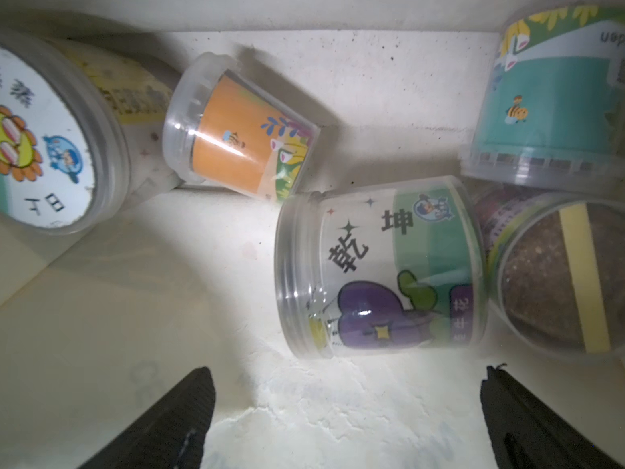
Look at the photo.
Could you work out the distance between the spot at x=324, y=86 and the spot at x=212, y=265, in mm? 132 mm.
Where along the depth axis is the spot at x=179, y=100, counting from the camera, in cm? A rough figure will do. 13 cm.
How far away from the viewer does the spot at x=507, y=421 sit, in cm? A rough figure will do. 7 cm.
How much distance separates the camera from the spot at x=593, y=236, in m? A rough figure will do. 0.08 m.
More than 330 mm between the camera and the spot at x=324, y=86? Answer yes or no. No.
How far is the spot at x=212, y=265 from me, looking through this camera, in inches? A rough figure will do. 8 in.
